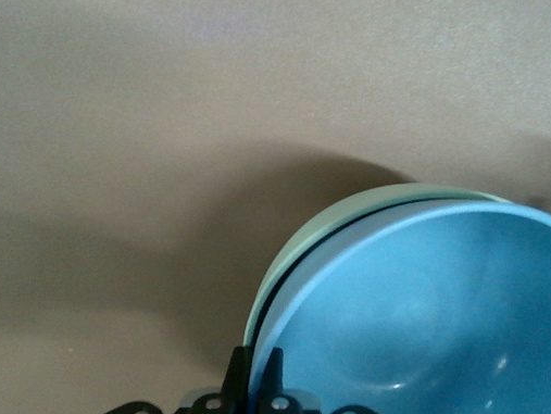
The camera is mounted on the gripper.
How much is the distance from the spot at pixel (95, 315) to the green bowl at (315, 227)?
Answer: ~13.1 cm
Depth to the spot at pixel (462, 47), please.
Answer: ~17.5 cm
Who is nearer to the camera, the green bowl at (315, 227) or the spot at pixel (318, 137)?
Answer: the green bowl at (315, 227)
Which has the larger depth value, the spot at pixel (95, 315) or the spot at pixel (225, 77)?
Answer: the spot at pixel (95, 315)
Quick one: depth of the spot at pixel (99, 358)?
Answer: ~21.5 cm
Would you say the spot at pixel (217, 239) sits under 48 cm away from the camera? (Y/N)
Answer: Y
